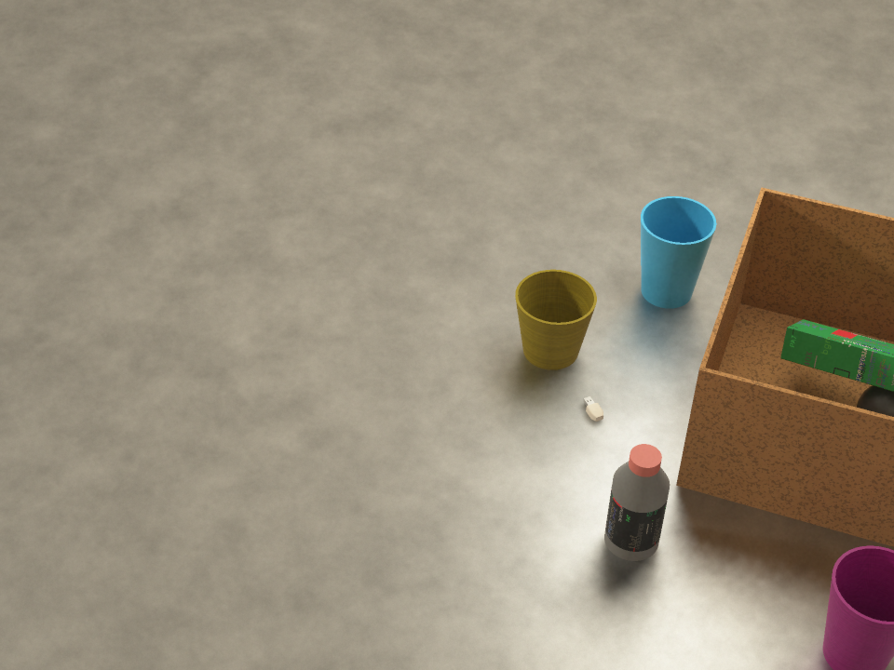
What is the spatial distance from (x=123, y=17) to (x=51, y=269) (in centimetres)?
55.4

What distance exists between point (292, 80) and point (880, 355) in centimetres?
91.6

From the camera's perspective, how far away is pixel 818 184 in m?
1.882

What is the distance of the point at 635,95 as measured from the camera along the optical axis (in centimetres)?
201.7

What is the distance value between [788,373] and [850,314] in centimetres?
10.9

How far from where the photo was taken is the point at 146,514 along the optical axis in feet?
4.835

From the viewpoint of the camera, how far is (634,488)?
4.530 ft

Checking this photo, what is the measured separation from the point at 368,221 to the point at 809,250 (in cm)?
53.4

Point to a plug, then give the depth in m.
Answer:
[593,409], 1.575 m

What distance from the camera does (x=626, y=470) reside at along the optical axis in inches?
54.65

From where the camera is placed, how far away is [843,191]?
6.146 ft

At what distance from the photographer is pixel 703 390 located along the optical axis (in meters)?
1.412

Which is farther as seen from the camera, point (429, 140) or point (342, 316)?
point (429, 140)

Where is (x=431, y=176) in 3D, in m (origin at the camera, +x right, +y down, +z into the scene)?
(-0.020, -0.203, 1.879)

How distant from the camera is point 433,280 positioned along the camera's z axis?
173.5 cm

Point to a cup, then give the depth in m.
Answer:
[670,260], 1.645 m

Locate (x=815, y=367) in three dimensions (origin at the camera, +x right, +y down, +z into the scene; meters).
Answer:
(0.390, 0.034, 1.554)

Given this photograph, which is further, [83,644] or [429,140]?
[429,140]

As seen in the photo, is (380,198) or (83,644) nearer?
(83,644)
